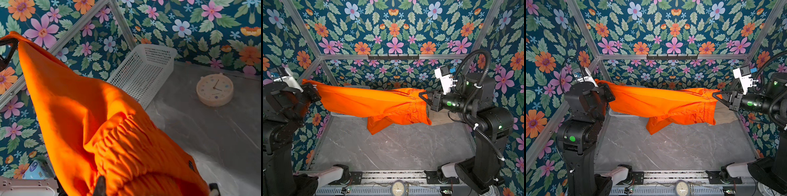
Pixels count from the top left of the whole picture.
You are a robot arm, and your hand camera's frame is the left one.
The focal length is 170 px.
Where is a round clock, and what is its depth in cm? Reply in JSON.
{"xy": [214, 89], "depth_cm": 65.9}
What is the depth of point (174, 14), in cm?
71.7
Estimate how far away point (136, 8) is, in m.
0.846
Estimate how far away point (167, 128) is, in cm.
69.4
